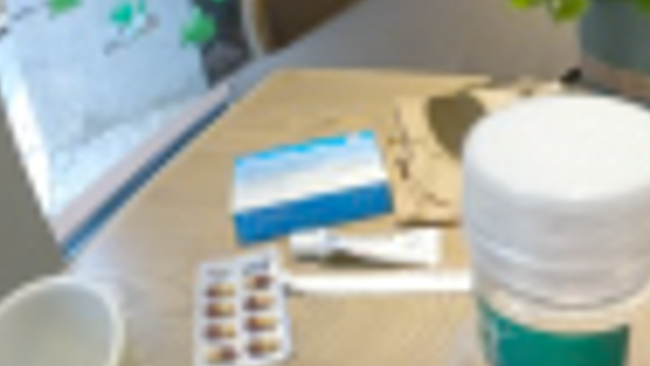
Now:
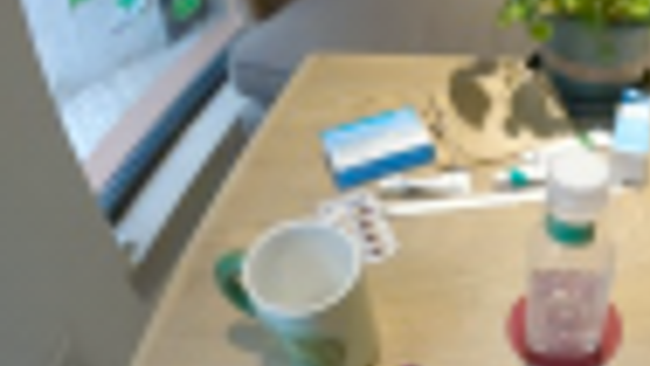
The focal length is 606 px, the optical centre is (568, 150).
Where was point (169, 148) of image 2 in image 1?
hidden
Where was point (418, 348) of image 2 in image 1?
out of view
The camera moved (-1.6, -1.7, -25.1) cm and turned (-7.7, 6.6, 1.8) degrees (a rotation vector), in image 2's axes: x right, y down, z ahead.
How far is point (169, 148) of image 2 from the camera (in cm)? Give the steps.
In image 1: hidden, so can't triangulate
Estimated depth ≈ 121.9 cm
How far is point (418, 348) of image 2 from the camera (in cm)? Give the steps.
In image 1: out of view, so can't triangulate
Estimated depth ≈ 43.6 cm
